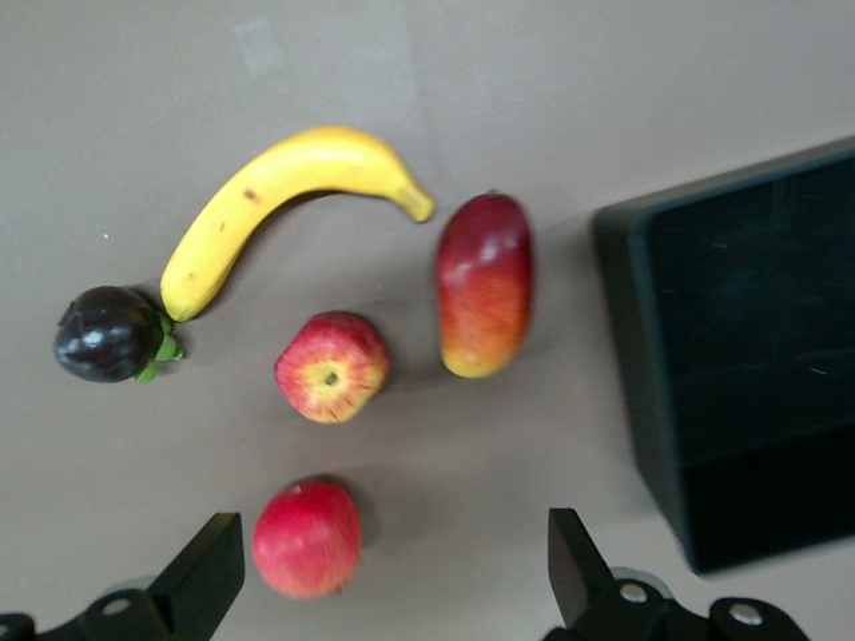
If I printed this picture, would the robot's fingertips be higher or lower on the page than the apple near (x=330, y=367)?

lower

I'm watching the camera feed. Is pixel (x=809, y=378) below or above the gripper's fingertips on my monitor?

above

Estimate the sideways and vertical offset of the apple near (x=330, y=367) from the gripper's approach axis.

5.2 centimetres left, 2.3 centimetres up

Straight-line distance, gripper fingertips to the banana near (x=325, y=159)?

22.2 centimetres

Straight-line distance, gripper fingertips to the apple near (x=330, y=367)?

16.7 centimetres

